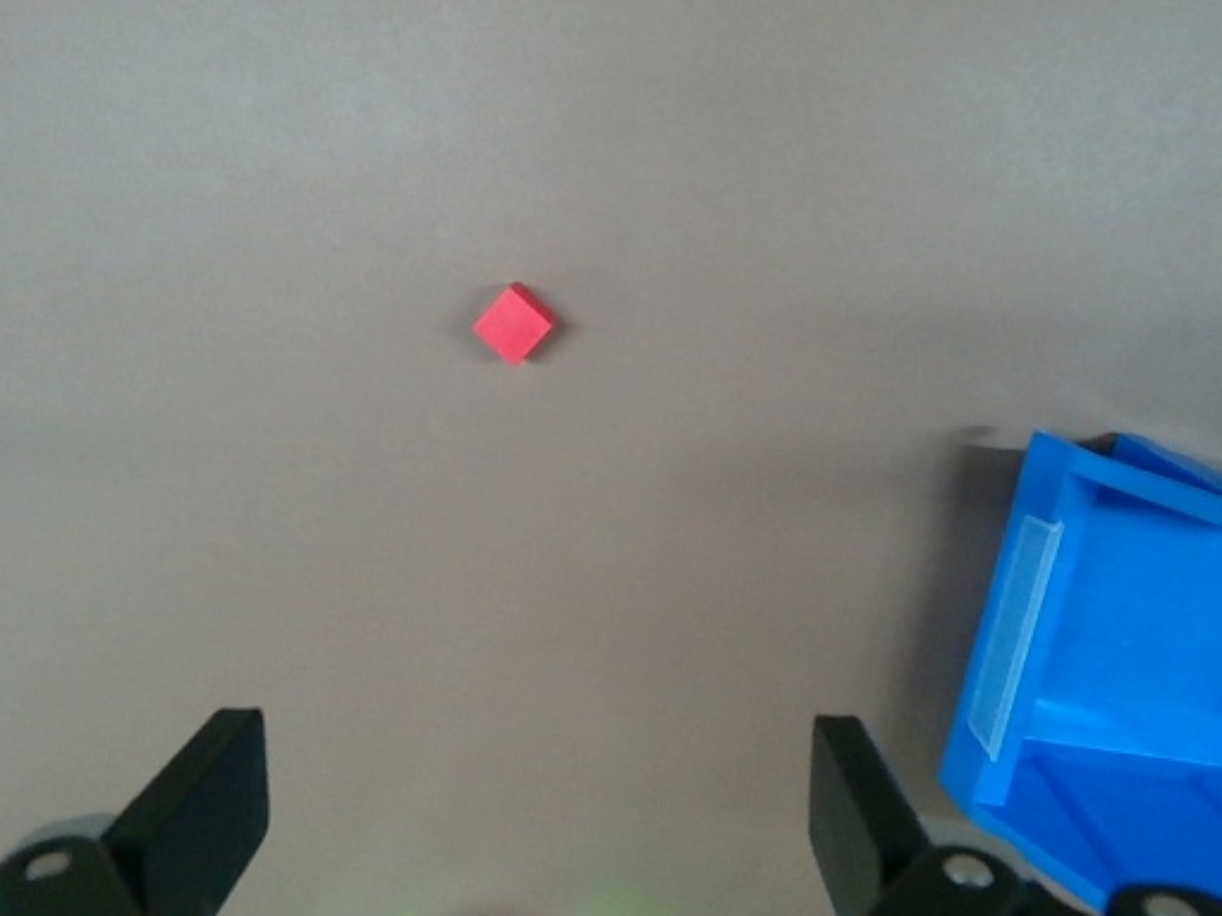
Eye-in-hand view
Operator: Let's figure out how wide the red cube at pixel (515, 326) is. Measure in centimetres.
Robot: 3.5 centimetres.
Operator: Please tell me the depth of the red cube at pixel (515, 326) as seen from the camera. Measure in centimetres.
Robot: 55.1 centimetres.
